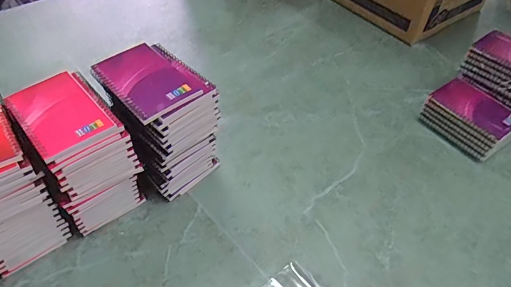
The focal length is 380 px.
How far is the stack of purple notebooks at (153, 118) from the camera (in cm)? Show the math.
Edges: (133, 46), (205, 177)
True size: about 20.6 cm
Apparent size = sqrt((205 - 133)^2 + (177 - 46)^2) = 149 px
Distance = focal length * true size / apparent size = 380 * 20.6 / 149 = 52.5 cm
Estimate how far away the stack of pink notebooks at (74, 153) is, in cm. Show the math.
Edges: (40, 81), (119, 217)
True size: about 20.6 cm
Apparent size = sqrt((119 - 40)^2 + (217 - 81)^2) = 157 px
Distance = focal length * true size / apparent size = 380 * 20.6 / 157 = 49.9 cm
